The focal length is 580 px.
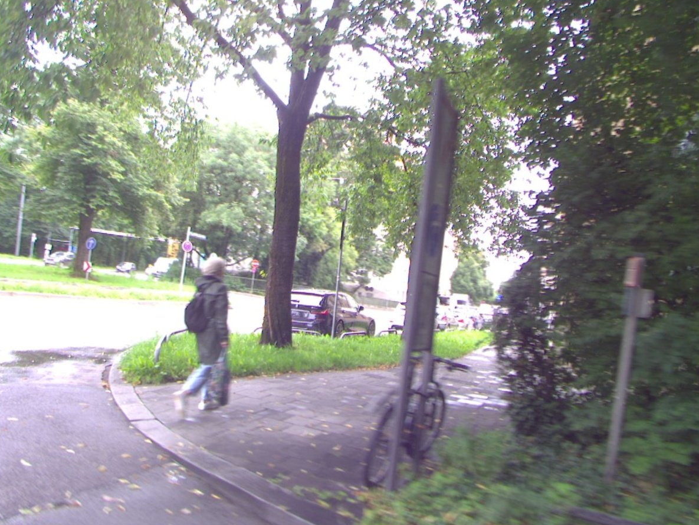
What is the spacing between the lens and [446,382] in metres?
5.12

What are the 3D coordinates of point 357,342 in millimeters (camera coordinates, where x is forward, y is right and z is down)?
(14618, 180, 1957)

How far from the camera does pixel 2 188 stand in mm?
30960

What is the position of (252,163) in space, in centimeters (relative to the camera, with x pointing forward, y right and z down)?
(4593, -775, -745)

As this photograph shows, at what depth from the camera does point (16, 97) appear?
19.3 feet

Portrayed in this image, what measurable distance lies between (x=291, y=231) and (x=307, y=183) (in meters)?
2.61

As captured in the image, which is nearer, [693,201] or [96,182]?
[693,201]

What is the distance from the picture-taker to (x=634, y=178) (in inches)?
216

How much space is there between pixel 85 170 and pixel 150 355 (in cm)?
2686

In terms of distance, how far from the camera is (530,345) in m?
5.77

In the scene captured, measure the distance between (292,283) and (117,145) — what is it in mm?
21177

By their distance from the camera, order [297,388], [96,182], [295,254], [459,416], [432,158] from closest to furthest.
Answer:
[432,158]
[459,416]
[297,388]
[295,254]
[96,182]

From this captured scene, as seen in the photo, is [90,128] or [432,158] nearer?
[432,158]

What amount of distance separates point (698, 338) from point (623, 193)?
2769 mm

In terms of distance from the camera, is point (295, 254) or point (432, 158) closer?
point (432, 158)

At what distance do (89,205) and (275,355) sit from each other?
2421 cm

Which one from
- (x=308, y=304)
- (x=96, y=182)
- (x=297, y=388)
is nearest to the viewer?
(x=297, y=388)

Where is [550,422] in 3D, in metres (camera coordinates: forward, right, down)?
(5.56, 1.89, 1.46)

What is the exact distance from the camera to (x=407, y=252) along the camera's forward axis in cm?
2068

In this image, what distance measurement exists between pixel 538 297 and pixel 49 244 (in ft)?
275

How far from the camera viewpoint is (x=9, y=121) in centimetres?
594

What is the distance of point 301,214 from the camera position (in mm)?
10898

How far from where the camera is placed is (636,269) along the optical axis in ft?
14.9
